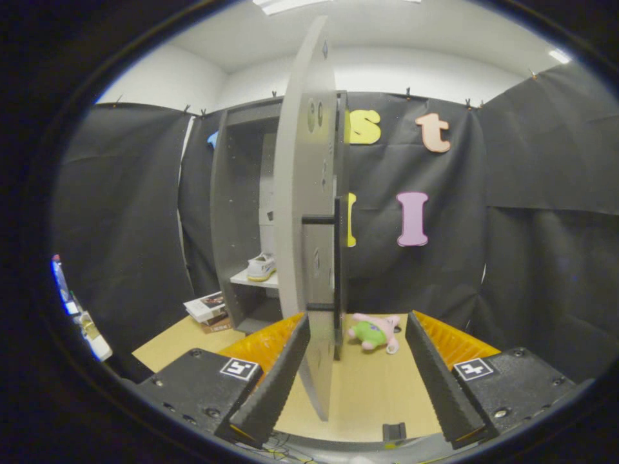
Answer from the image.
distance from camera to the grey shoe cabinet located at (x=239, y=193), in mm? I'd estimate 749 mm.
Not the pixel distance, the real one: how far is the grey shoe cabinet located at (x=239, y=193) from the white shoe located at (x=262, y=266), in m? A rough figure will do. About 0.32 m apart.
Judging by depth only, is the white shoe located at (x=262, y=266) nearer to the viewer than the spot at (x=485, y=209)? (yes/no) yes
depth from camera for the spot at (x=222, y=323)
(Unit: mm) Its depth is about 813 mm.
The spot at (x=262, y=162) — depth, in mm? The camera is 864 mm from the spot at (x=262, y=162).
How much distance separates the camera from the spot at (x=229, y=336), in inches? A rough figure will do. That's 30 in.
